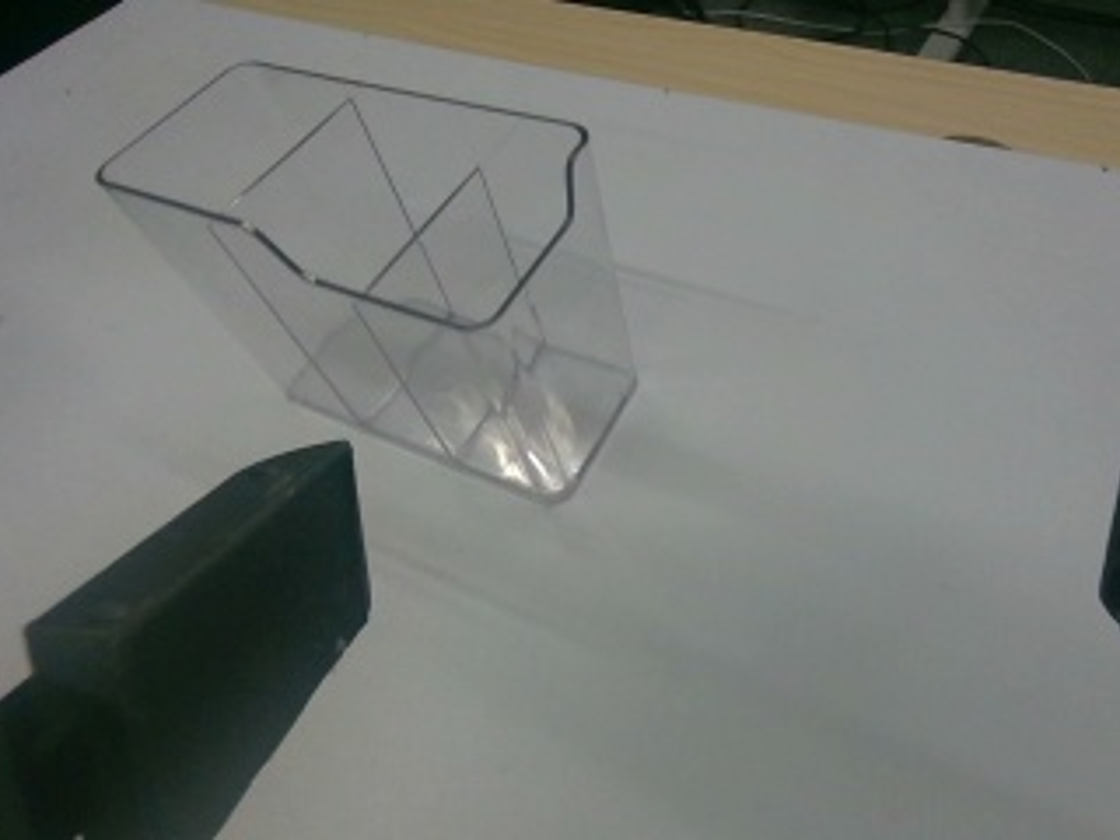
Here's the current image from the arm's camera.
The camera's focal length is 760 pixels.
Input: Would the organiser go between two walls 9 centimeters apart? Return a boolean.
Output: false
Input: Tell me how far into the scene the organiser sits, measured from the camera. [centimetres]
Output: approximately 25.4 centimeters
